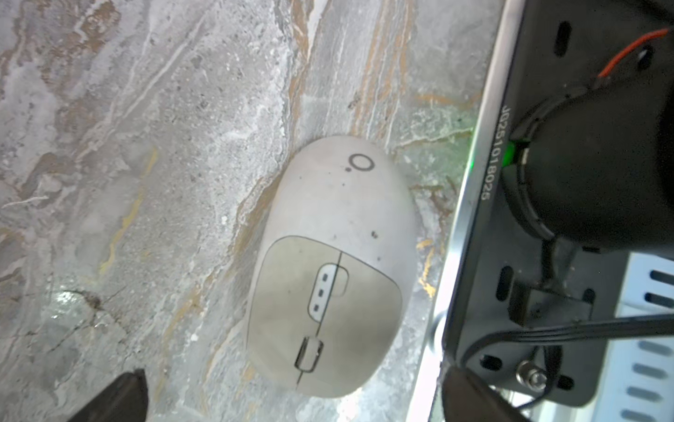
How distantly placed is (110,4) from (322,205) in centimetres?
13.4

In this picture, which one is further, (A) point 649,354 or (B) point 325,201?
(A) point 649,354

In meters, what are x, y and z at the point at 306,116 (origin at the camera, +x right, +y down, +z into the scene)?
(-0.015, -0.042, 0.148)

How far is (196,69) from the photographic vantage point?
13.9cm

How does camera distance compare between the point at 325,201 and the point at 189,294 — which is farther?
the point at 189,294

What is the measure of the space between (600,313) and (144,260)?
0.21m

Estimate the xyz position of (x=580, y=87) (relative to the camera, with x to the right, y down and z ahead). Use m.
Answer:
(0.103, -0.050, 0.149)

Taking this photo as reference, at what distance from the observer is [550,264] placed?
150mm

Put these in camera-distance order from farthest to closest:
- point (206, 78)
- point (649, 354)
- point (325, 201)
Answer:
point (649, 354), point (206, 78), point (325, 201)

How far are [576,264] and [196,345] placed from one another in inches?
6.89

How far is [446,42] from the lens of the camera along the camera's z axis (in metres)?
0.16

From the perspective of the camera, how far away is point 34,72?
4.98 inches

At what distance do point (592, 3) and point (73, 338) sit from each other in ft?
0.90

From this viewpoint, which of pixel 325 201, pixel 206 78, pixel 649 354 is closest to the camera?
pixel 325 201

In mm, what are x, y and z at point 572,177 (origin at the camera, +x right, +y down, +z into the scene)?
(83, -11, 126)

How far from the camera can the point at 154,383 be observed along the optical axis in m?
0.14

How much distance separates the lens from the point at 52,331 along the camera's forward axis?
5.16 inches

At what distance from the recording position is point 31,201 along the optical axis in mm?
128

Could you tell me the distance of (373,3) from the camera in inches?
5.98

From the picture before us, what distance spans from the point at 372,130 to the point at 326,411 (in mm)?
128

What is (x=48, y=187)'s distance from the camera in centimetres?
12.9

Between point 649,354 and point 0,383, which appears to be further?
point 649,354

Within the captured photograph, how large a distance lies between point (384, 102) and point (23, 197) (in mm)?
175
